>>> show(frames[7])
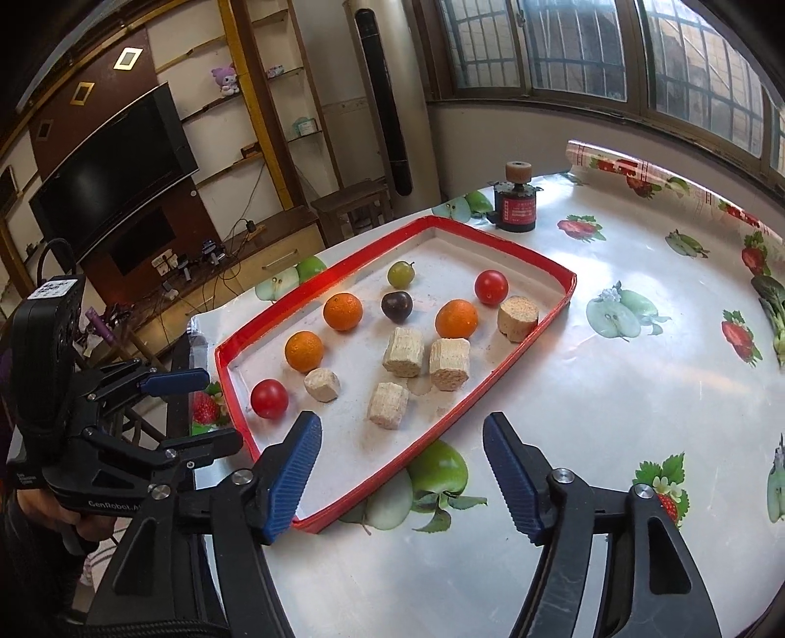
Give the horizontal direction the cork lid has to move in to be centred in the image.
left
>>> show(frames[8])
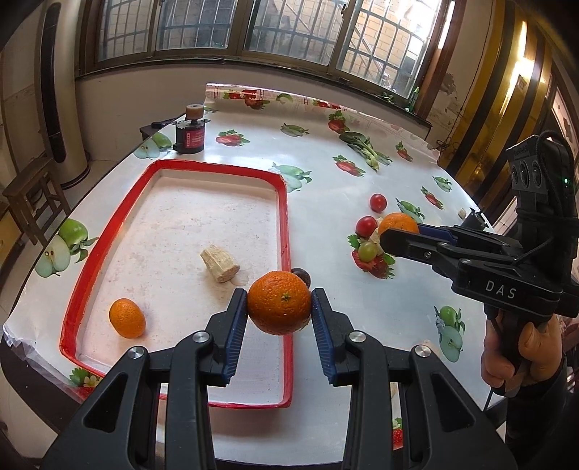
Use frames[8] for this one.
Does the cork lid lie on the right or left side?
left
